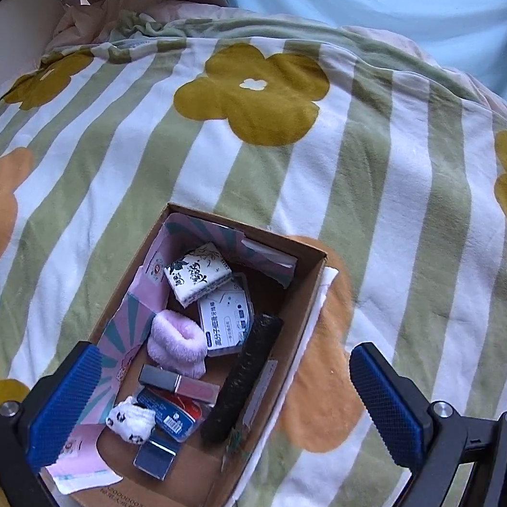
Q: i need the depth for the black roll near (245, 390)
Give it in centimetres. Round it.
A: It's roughly 26 cm from the lens.
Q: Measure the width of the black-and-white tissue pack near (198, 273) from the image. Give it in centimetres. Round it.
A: 6 cm
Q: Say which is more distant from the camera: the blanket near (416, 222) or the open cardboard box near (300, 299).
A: It would be the blanket.
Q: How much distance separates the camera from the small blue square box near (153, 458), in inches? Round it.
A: The small blue square box near (153, 458) sits about 10 in away.
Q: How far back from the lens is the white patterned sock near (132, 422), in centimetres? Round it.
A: 24 cm or so.
